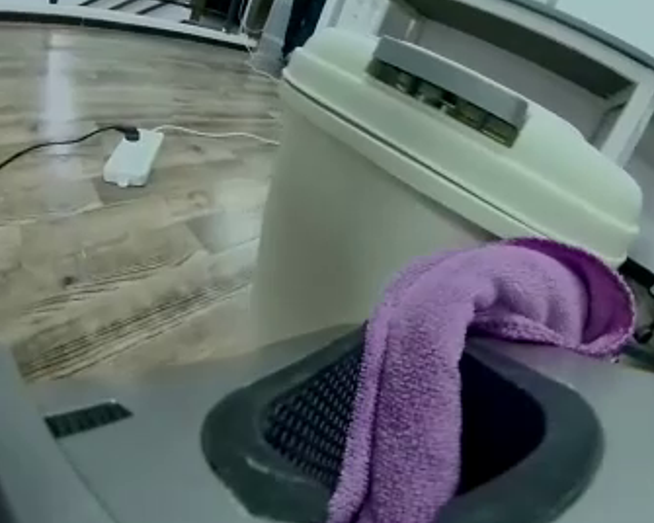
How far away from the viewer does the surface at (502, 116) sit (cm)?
7.9 cm.
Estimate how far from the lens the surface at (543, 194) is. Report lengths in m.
0.089 m.
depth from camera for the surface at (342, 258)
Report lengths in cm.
14.0 cm.
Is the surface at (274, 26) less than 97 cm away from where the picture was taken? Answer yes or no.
No.
